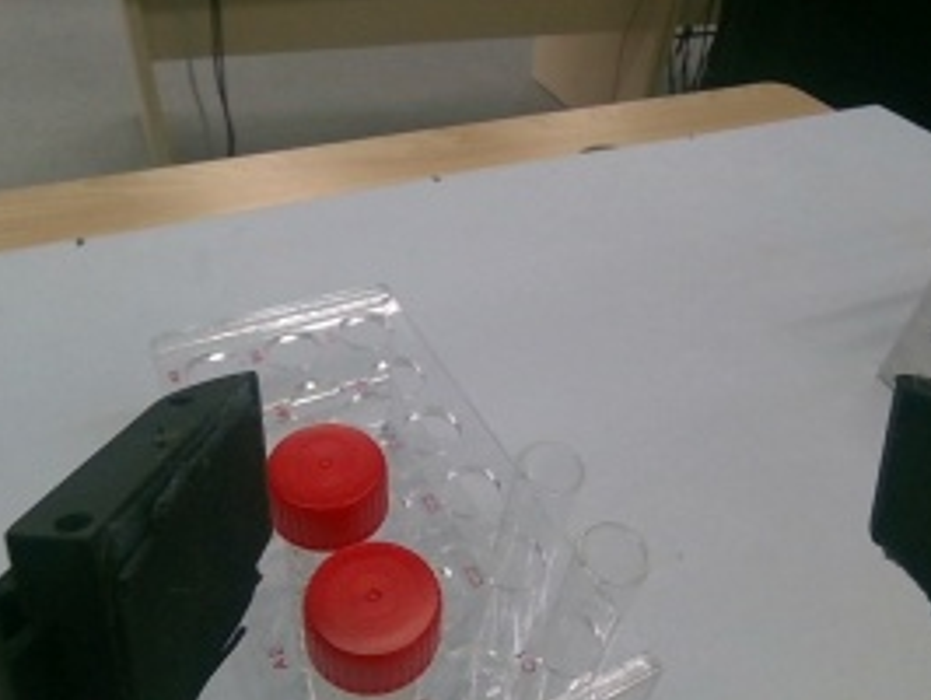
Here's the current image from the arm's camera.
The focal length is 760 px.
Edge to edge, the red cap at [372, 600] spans 2cm.
